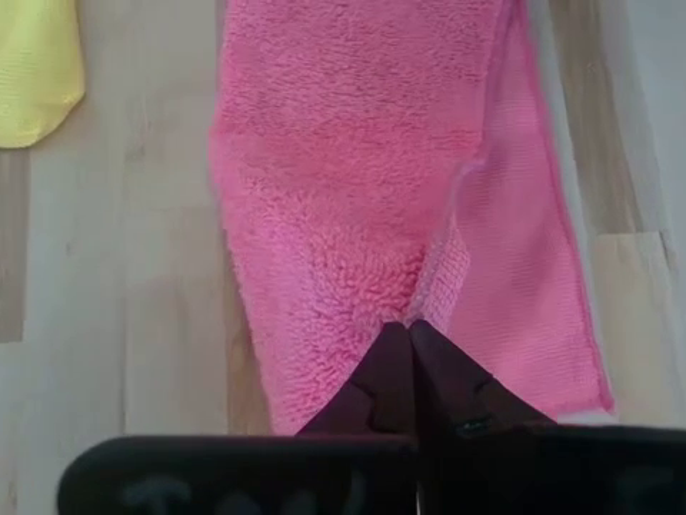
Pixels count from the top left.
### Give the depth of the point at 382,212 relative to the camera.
0.189 meters.

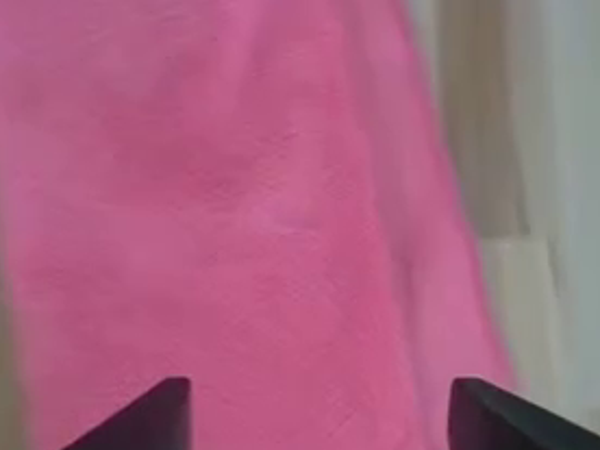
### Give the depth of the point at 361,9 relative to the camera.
0.268 meters.

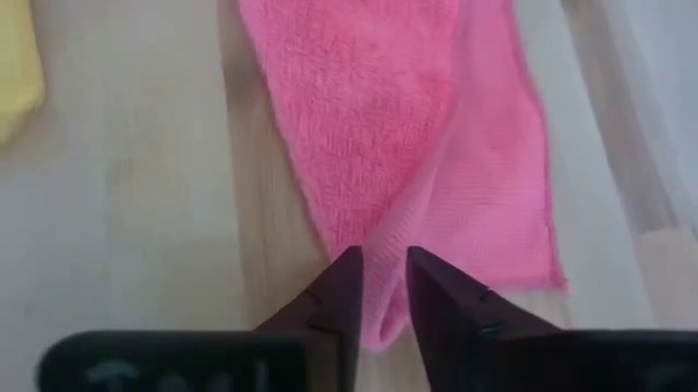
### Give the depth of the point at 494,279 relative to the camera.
0.144 meters.

